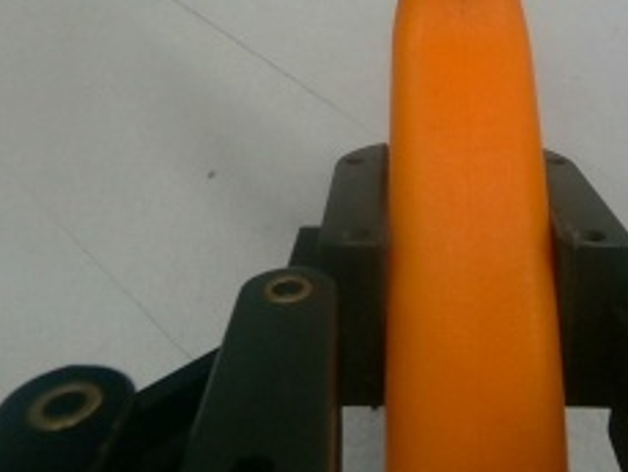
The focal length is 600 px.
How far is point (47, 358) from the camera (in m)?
0.173
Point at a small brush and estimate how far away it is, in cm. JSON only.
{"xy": [470, 174], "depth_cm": 8.6}
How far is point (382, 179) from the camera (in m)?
0.096
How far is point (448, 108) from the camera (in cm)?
9.2
